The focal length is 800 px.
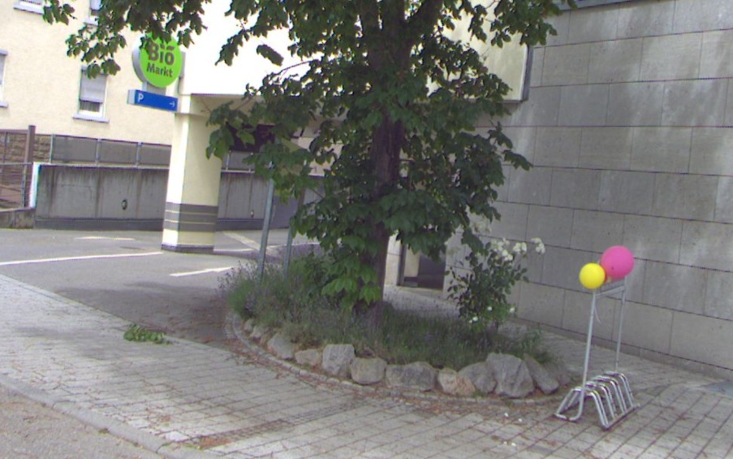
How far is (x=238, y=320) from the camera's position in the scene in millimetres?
8952

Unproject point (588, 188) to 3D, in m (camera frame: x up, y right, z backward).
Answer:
(0.51, 2.81, -10.23)

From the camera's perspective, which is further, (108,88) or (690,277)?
(108,88)

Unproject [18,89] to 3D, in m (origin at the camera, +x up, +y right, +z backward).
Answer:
(4.36, -11.30, -25.46)

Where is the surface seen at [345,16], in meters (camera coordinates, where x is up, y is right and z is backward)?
(1.79, -0.19, -6.95)

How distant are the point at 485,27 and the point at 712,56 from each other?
4.10m

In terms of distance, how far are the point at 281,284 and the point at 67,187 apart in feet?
32.0

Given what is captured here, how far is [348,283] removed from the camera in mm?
7207

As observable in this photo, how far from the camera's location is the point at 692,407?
24.4 feet

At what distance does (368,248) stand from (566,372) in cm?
225

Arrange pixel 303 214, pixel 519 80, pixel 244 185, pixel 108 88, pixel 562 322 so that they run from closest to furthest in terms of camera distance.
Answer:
1. pixel 303 214
2. pixel 562 322
3. pixel 519 80
4. pixel 244 185
5. pixel 108 88

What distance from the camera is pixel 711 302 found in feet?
29.5

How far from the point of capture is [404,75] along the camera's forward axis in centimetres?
635

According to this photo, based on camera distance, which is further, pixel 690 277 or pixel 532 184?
pixel 532 184

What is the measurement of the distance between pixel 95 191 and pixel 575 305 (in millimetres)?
11377

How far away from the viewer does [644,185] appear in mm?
9631

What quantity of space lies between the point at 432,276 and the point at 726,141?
817 centimetres

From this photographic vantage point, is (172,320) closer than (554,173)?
Yes

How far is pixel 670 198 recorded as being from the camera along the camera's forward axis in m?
9.37

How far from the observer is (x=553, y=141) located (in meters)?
10.7

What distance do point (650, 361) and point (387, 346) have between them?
12.0 feet

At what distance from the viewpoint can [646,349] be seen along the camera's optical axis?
9537 millimetres

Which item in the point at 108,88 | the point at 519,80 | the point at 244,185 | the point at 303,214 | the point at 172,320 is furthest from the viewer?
the point at 108,88
